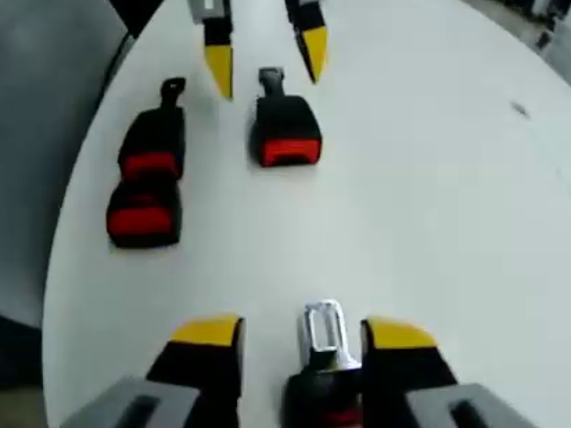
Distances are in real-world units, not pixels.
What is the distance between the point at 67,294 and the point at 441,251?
278 mm

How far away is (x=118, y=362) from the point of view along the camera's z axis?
0.14 m

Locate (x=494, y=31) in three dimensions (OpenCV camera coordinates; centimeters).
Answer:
(73.6, -62.4, 67.9)

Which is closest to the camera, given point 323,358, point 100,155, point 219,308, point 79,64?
point 323,358

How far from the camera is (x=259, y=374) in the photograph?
151 mm

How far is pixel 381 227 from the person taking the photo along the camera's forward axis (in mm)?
212

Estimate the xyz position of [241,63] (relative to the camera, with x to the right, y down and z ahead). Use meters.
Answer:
(-0.055, -0.185, 0.324)

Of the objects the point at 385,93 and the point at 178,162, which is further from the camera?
the point at 385,93

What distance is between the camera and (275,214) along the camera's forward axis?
0.692 ft

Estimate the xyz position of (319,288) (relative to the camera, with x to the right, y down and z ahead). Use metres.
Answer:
(0.022, 0.048, 0.183)

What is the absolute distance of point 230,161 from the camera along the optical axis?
0.23 m

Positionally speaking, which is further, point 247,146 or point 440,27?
point 440,27

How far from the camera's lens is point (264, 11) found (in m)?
0.44

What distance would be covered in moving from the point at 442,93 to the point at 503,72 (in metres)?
0.31

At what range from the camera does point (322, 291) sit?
0.598 ft

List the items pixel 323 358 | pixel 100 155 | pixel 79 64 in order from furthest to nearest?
1. pixel 79 64
2. pixel 100 155
3. pixel 323 358

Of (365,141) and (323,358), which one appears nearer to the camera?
(323,358)

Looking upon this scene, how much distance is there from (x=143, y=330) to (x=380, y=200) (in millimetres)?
196

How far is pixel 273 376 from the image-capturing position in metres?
0.15

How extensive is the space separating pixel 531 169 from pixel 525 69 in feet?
1.68

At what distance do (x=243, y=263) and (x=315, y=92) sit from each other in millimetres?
209

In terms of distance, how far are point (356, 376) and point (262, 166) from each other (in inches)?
6.60

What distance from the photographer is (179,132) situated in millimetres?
221
